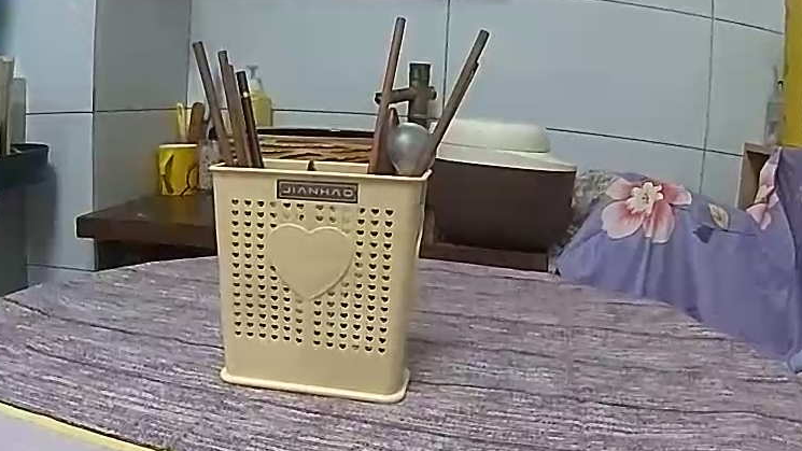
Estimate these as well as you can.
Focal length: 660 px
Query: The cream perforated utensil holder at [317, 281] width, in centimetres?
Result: 13.1cm.
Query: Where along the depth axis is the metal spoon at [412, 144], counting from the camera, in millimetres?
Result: 448mm.
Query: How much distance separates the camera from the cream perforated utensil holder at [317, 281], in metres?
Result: 0.432m.
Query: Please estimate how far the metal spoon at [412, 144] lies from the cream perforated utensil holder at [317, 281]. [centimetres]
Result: 11.6cm.
